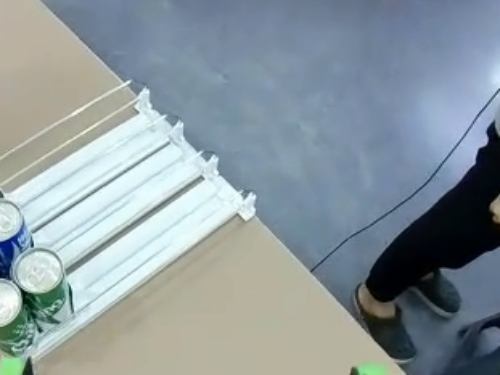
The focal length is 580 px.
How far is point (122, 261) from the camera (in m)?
0.737
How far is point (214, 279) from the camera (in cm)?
73.8
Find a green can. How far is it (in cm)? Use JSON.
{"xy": [40, 276], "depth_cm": 57.6}
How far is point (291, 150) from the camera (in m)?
1.946
